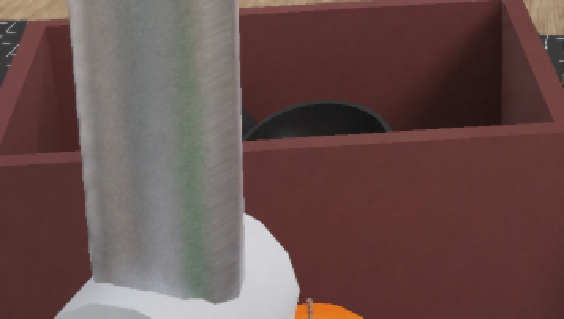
**Next: point (209,237) or point (343,161), which is closer to the camera?**
Point (209,237)

**distance camera point (462,18)**
0.865 m

**Where along the depth axis is point (550,142), counting from the camera?**
0.694 m

**Depth to point (291,218), please.**
0.711 m

**Guess how far point (517,188) is from the lens.**
0.705 m

